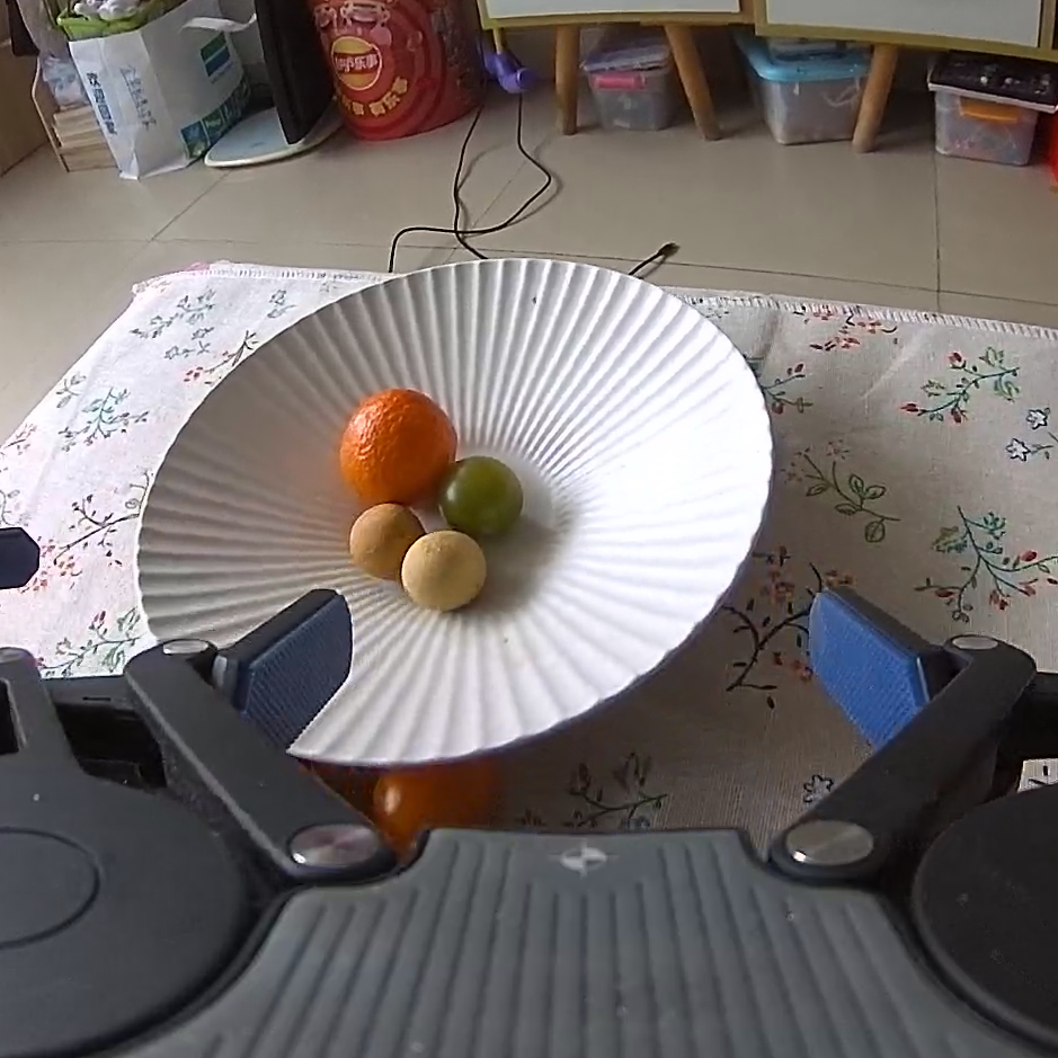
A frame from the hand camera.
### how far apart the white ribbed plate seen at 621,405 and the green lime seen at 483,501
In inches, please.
2.3 inches

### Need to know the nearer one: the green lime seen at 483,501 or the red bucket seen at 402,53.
the green lime

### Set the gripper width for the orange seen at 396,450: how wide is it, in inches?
1.5 inches

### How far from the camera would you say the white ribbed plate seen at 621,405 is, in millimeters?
283 millimeters

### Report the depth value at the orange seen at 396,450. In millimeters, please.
258 millimeters

